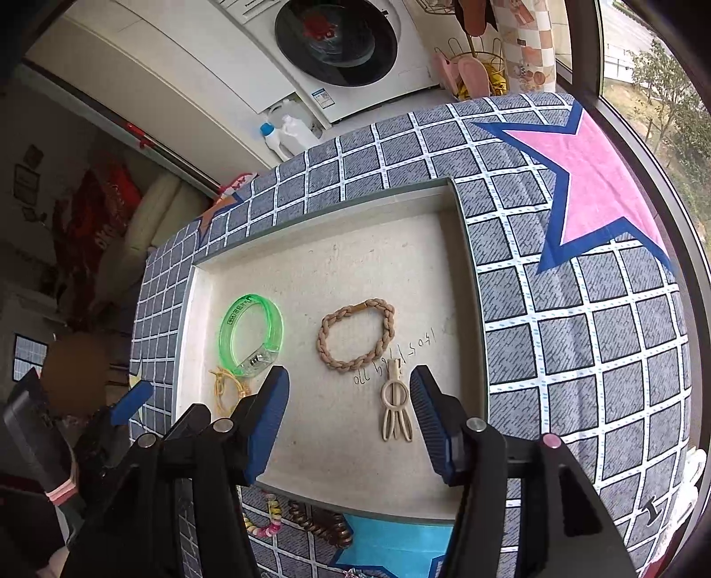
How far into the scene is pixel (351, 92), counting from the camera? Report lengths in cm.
The depth is 97.4 centimeters.

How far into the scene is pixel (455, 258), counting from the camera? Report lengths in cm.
The depth is 17.5 centimeters.

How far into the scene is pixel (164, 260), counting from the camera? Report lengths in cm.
The depth is 42.1 centimeters.

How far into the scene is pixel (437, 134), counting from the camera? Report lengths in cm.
The depth is 21.1 centimeters.

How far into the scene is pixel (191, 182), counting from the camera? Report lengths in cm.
The depth is 108.2 centimeters.

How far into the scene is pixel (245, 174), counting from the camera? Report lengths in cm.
The depth is 107.2 centimeters.

